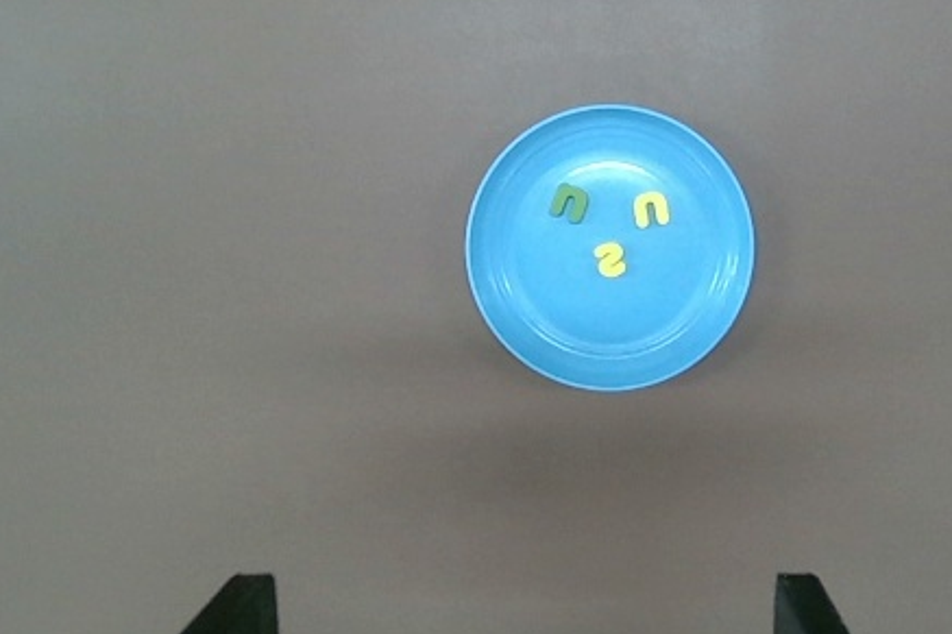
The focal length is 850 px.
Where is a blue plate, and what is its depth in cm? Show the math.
Pixel: (532, 332)
Opposite edges: (465, 248), (754, 248)
Span in the image = 754 − 465 = 289 px
Physical span ≈ 19.9 cm
Depth = focal length × physical span ÷ span in the image = 850 × 19.9 ÷ 289 = 58.5 cm
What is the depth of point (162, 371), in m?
0.629
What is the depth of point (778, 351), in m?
0.610
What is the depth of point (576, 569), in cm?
64.1
